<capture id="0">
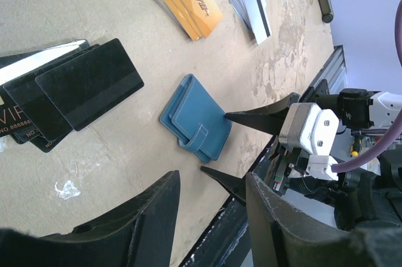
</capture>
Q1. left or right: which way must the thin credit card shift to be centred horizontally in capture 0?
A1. right

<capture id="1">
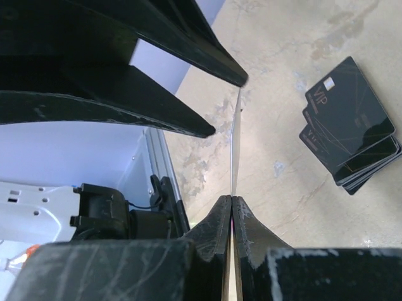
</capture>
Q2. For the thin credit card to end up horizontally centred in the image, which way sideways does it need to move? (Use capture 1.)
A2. left

